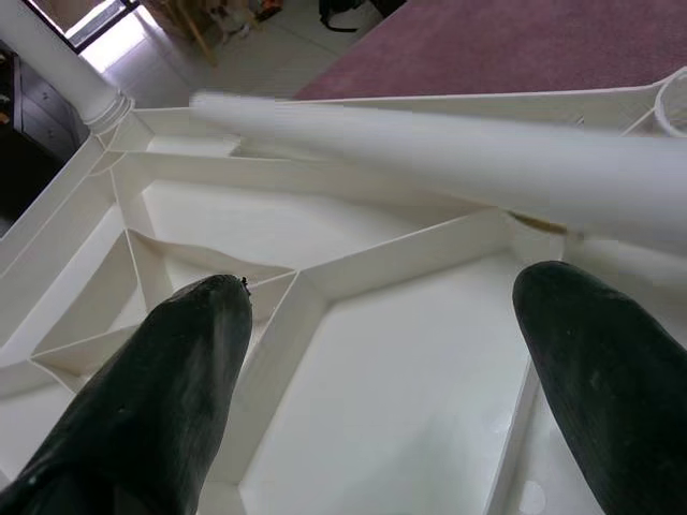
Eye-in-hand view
The 3D distance between the surface at (466,274) and the surface at (281,442) comes to 106 mm.
The surface at (355,295) appears at a camera distance of 205 mm.
Measured from the camera, the closer of the surface at (281,413) and the surface at (403,467) is the surface at (403,467).
The distance of the surface at (447,373) from the surface at (231,306) is about 104 mm.
Looking through the camera, the surface at (231,306) is about 88 mm away.
